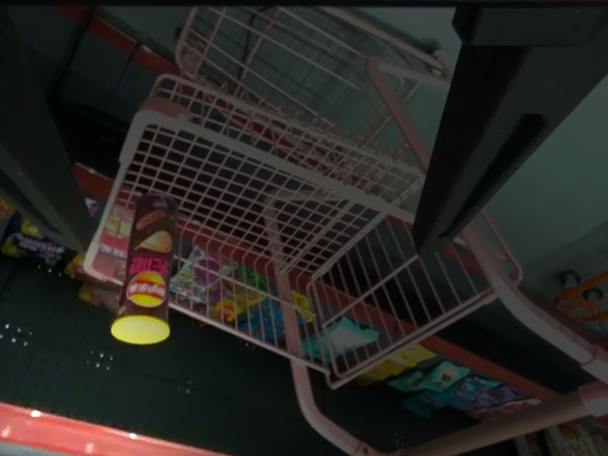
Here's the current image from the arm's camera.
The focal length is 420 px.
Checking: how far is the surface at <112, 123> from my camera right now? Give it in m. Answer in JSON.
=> {"result_m": 1.046}
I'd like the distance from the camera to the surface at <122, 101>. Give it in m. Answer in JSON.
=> {"result_m": 1.033}
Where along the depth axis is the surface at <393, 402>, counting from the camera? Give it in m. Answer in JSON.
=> {"result_m": 1.314}
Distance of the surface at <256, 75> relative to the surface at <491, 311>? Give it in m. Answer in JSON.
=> {"result_m": 1.373}
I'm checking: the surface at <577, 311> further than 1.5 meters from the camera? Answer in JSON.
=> {"result": true}
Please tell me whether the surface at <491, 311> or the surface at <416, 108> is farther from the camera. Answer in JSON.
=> {"result": "surface at <491, 311>"}
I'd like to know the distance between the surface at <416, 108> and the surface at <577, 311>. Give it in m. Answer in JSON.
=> {"result_m": 1.353}
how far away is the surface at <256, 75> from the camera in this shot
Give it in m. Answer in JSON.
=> {"result_m": 1.050}
